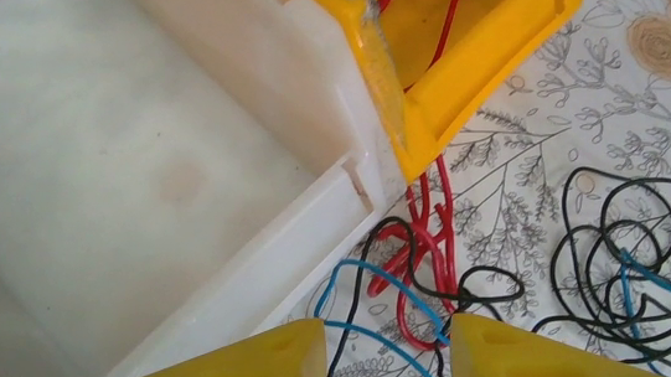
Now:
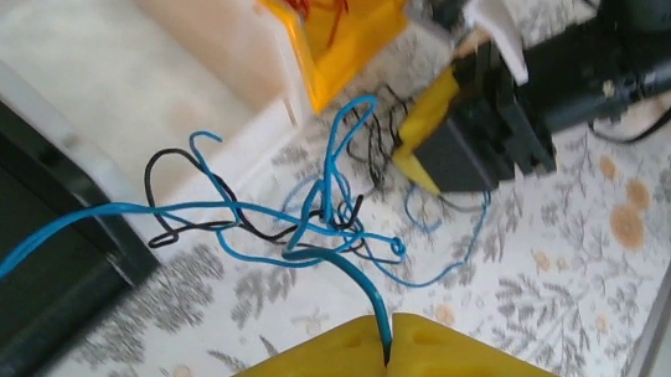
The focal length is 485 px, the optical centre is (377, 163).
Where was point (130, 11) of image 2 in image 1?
[120, 12]
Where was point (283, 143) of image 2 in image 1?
[345, 244]
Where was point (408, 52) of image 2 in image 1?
[568, 60]
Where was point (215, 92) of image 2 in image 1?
[242, 139]
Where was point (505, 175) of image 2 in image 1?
out of view
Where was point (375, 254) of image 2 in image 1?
out of view
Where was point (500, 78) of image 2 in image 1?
out of view
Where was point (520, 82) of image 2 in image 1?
out of view
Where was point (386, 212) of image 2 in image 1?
hidden
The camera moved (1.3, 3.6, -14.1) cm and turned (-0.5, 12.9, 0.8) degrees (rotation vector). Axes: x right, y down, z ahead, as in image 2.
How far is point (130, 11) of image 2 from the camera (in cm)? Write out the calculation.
In image 1: (120, 12)
Lens distortion: small
Corrected for the turn = (120, 12) rotated by (0.5, -12.9, -0.8) degrees = (-46, -14)
Disparity in x = -46 − 130 = -176 px
Pixels from centre = -46 − 377 = -423 px
Depth = (focal length × move right − pixels from centre × move ahead) / disparity = (485 × 1.3 − (-423) × (-14.1)) / (-176) = (630.5 − 5964.3) / (-176) = -5333.8 / (-176) = 30.3 cm
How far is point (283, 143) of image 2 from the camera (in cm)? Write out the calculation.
In image 1: (345, 244)
Lens distortion: small
Corrected for the turn = (345, 244) rotated by (0.5, -12.9, -0.8) degrees = (233, 244)
Disparity in y = 244 − 143 = 101 px
Pixels from centre = 244 − 163 = 81 px
Depth = (focal length × move down − pixels from centre × move ahead) / disparity = (485 × 3.6 − 81 × (-14.1)) / 101 = (1746 − (-1142.1)) / 101 = 2888.1 / 101 = 28.6 cm
